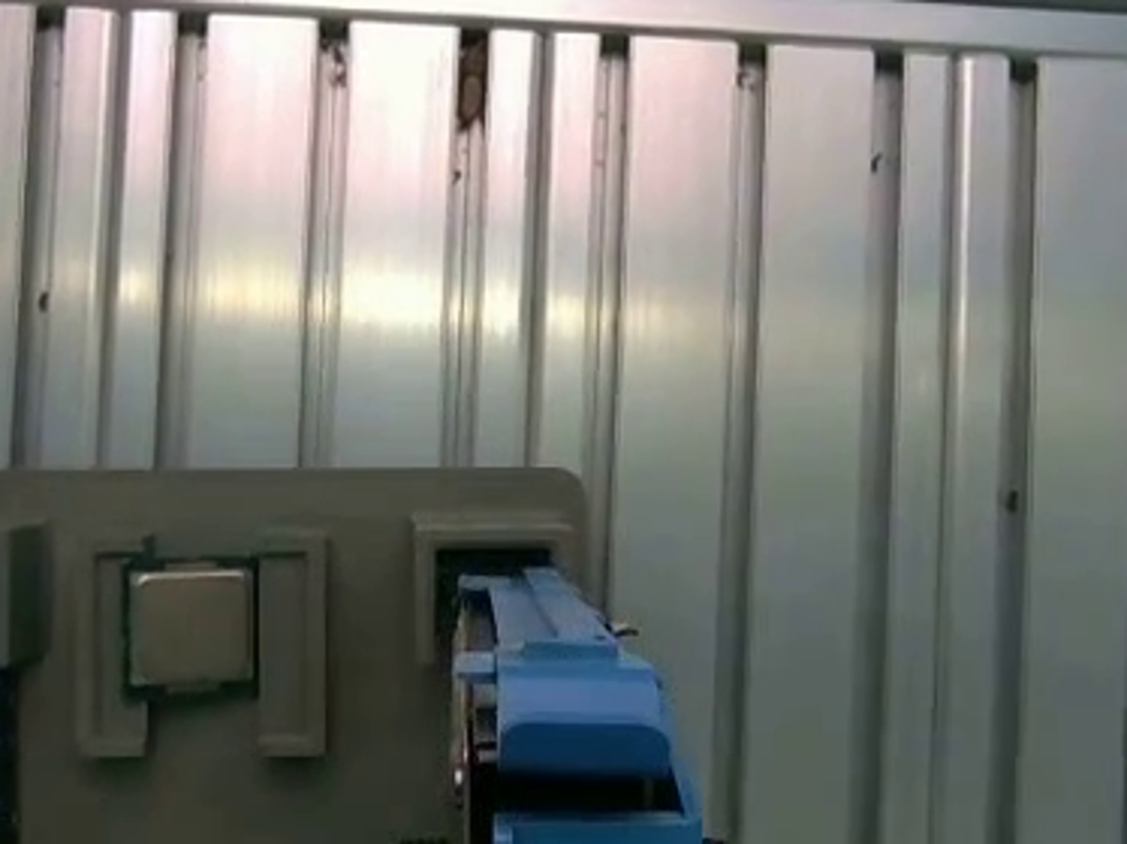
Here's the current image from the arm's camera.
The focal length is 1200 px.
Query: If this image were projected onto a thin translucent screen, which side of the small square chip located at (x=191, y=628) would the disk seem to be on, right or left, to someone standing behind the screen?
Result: Left.
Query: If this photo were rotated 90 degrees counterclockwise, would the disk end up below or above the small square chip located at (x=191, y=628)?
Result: Above.
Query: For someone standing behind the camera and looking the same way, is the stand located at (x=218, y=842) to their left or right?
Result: Left.
